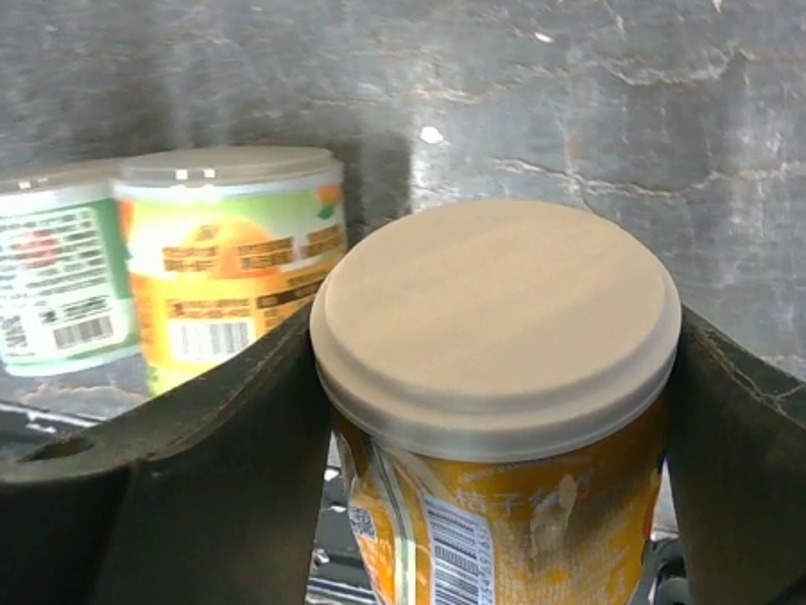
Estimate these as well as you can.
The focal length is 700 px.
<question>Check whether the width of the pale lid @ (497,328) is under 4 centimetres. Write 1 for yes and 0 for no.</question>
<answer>0</answer>
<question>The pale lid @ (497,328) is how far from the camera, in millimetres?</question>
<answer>about 110 millimetres</answer>
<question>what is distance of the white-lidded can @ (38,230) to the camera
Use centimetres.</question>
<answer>about 24.1 centimetres</answer>
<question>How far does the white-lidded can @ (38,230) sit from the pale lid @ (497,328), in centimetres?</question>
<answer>about 20.8 centimetres</answer>
